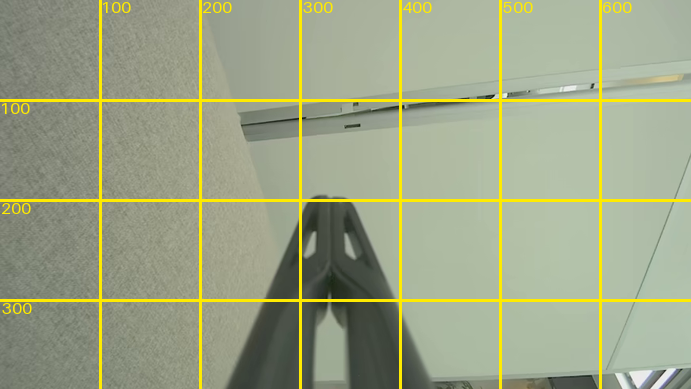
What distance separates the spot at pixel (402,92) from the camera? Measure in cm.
approx. 79.9 centimetres
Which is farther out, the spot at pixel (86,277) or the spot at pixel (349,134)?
the spot at pixel (349,134)
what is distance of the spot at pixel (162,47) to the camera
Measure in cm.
approx. 28.0 centimetres
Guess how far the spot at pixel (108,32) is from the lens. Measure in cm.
approx. 21.8 centimetres
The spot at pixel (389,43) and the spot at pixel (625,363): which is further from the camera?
the spot at pixel (625,363)
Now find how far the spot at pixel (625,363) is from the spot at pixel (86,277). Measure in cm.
approx. 158.5 centimetres
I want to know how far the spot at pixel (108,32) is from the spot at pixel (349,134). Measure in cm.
approx. 66.1 centimetres
